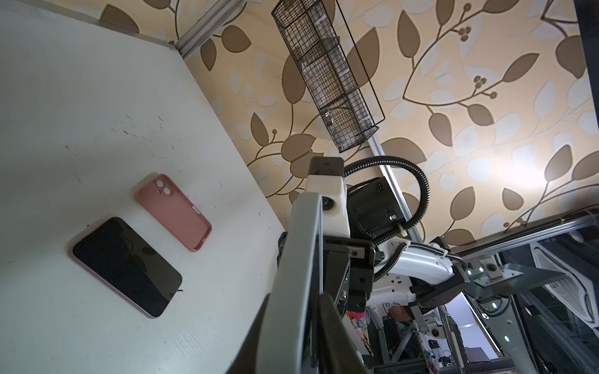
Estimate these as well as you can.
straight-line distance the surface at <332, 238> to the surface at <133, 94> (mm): 499
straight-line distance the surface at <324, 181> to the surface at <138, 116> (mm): 445
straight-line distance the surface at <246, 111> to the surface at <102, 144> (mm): 451
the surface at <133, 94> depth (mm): 441
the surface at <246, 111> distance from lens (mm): 736
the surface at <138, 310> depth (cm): 30.1
